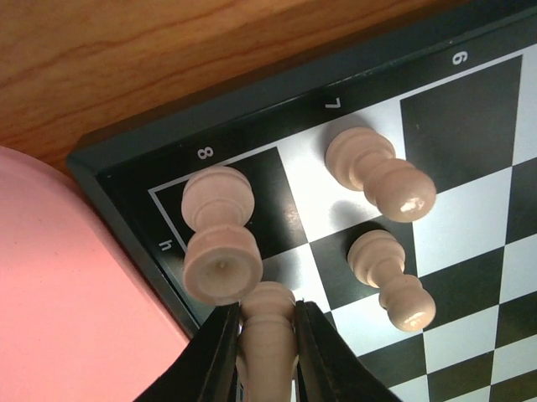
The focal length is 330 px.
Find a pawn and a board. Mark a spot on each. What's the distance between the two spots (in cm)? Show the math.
Pawn: pixel (375, 257), depth ≈ 9.1 cm
Board: pixel (451, 105), depth ≈ 8.2 cm
Offset across the image ≈ 4.3 cm
Depth offset = 9.1 − 8.2 = 0.9 cm
Straight-line distance = √(offset across the image² + depth offset²) = √(4.3² + 0.9²) = 4.4 cm
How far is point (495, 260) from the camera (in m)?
0.114
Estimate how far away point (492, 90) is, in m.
0.081
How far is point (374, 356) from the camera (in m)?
0.130
